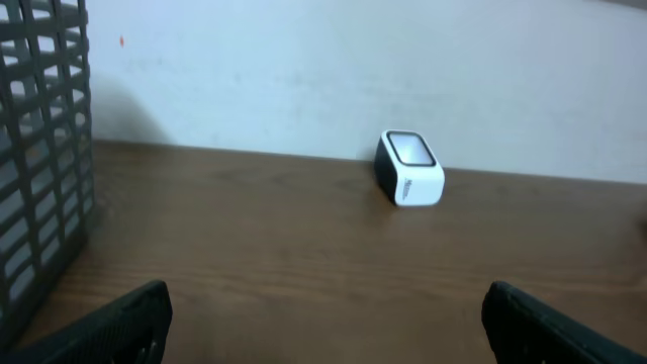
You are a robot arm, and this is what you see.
Query: Relative to the gripper, is the basket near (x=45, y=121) on the left? Return a boolean.
Result: true
Query: How far forward is the basket, measured from the fingertips along where the gripper points? A rough figure will do.
Result: approximately 0.17 m
